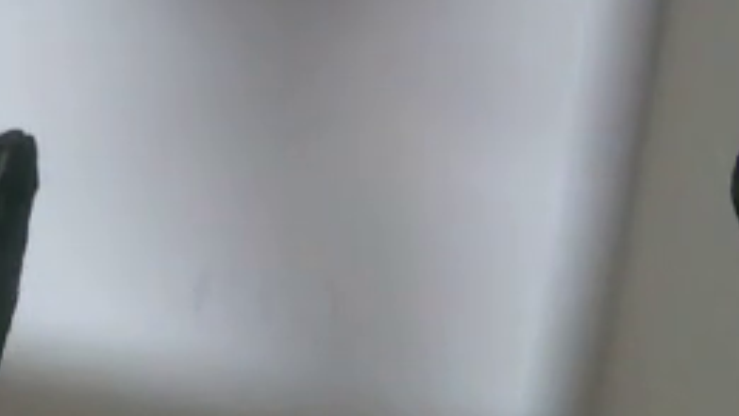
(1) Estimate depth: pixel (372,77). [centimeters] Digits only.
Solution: 40.3
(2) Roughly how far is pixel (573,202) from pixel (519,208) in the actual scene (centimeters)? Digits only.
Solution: 2.3
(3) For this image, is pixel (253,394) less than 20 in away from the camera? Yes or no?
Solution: yes
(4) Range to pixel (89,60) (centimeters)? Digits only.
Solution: 39.5
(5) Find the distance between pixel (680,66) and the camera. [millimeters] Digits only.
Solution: 361
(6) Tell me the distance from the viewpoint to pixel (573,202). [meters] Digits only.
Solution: 0.402
